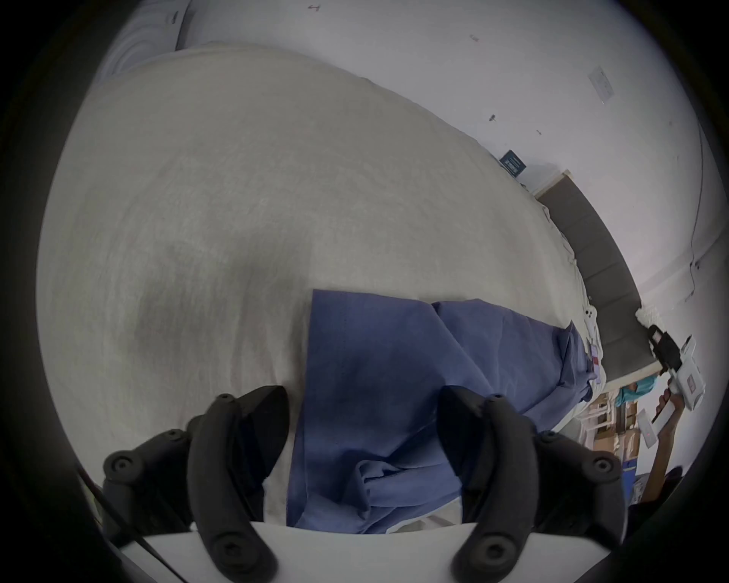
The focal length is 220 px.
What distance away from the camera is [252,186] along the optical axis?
147 mm

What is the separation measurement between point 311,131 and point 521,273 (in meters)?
0.41

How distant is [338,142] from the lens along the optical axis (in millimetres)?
222

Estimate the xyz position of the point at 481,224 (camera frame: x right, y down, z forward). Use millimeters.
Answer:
(191, -112, 311)

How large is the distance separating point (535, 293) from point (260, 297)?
1.468 ft

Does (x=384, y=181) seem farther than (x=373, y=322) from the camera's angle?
Yes

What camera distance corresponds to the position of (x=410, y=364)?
132 mm

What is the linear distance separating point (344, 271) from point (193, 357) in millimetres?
114

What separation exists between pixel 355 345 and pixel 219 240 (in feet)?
0.37

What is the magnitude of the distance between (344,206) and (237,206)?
91mm

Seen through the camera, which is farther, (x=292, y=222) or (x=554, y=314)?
(x=554, y=314)

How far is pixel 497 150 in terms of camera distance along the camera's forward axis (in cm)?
87.8

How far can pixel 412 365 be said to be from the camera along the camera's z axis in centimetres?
13.2

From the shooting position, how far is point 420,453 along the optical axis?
0.11 m

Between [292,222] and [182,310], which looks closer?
[182,310]

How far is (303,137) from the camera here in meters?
0.20

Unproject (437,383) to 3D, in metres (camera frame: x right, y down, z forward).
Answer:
(0.048, 0.060, 0.128)

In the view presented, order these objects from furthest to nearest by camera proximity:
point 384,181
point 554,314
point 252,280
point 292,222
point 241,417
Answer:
point 554,314
point 384,181
point 292,222
point 252,280
point 241,417

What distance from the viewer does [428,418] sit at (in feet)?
0.40

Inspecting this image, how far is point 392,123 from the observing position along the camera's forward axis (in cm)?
33.7

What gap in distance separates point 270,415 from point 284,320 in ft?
0.18

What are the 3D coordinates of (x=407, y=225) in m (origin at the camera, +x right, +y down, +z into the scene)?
(0.044, -0.069, 0.212)

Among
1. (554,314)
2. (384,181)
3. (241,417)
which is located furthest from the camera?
(554,314)
